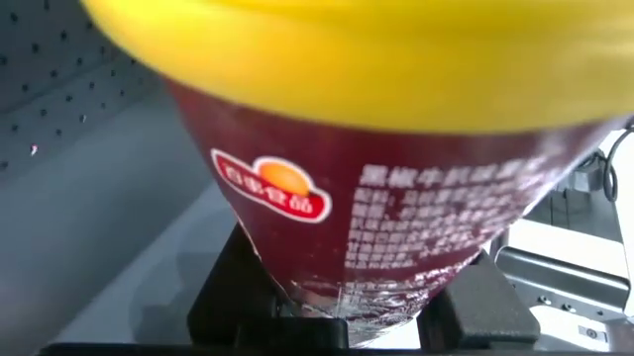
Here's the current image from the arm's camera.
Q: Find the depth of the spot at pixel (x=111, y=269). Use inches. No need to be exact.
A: approximately 9 in
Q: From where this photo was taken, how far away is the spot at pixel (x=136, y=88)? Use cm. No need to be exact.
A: approximately 36 cm
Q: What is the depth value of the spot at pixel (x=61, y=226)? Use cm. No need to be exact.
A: approximately 25 cm
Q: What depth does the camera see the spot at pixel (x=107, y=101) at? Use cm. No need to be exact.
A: approximately 34 cm
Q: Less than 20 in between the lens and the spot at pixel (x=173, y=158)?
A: yes
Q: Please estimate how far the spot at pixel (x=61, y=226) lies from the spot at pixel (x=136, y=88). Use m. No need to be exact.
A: approximately 0.18 m
